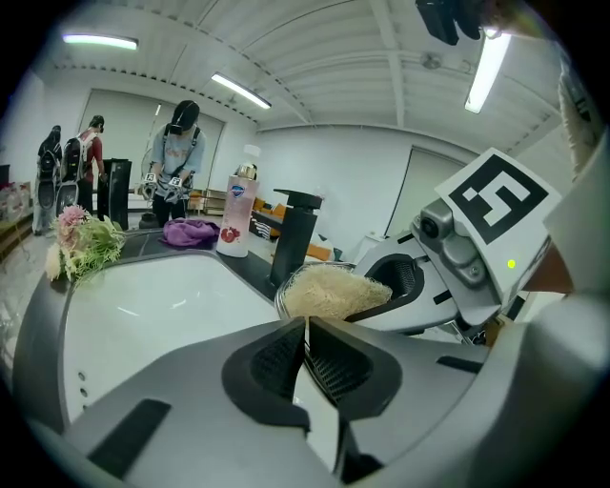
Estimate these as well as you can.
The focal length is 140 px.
Input: Depth reading at pixel (200, 294)? (in cm) Number only.
Output: 19.9
Input: Which one's nearer, pixel (272, 310) or pixel (342, 191)?
Output: pixel (272, 310)
Input: Please give distance of pixel (221, 245) from pixel (319, 131). (in cm) Number only.
Output: 364.6
Input: Quick one: depth of pixel (195, 294)? (in cm) Number only.
Output: 19.4
Input: I need to know if pixel (319, 131) is closer than 700 centimeters to the camera. Reply YES or NO.
Output: YES.
Input: What's the camera's distance to pixel (393, 247)? (in cm) Number only.
Output: 12.8
